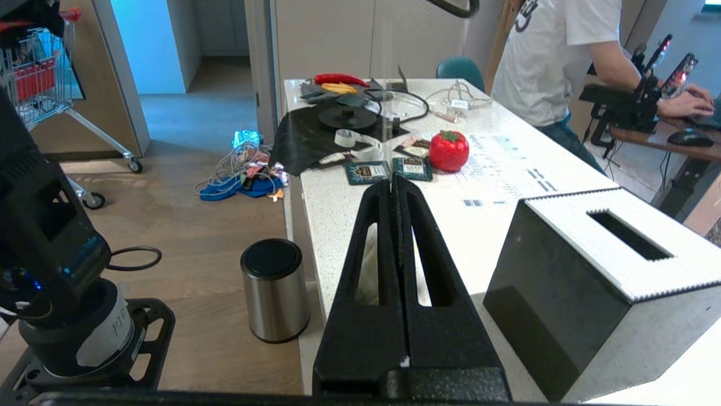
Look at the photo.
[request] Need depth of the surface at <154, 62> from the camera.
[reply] 313.0 cm.
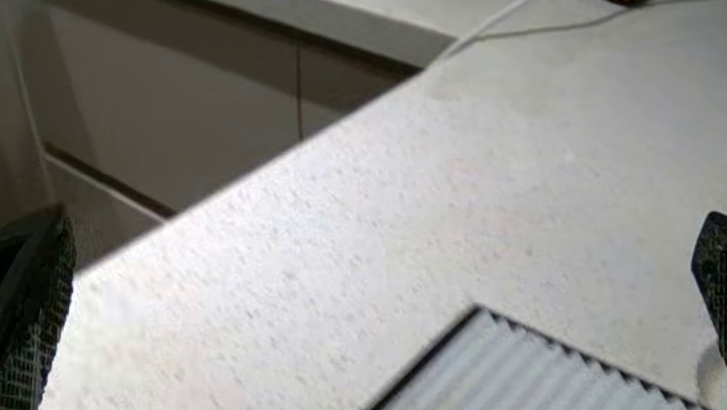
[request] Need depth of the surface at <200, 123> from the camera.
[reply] 108.9 cm.
